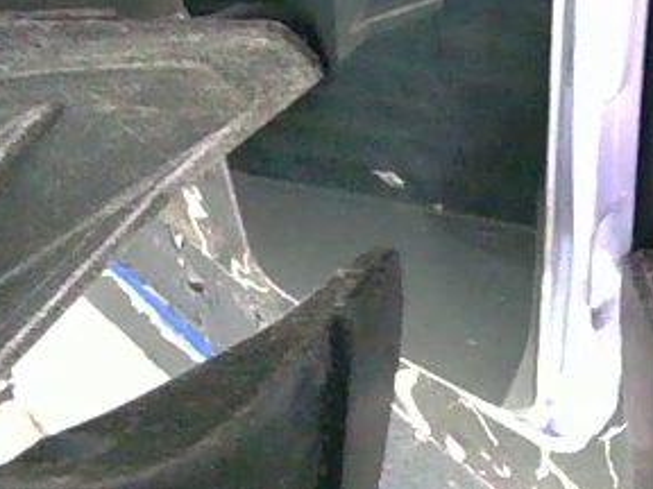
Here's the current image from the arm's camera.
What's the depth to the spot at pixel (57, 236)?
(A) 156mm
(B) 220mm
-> (A)
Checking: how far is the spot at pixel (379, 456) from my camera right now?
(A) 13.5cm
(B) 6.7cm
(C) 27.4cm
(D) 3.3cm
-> (A)
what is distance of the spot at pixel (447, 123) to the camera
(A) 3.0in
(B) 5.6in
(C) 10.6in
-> (B)
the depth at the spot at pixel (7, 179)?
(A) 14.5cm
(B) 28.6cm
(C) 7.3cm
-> (A)
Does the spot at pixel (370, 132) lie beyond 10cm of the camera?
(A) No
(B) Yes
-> (B)
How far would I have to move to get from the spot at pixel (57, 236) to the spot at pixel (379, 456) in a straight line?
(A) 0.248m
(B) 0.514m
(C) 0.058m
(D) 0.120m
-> (C)
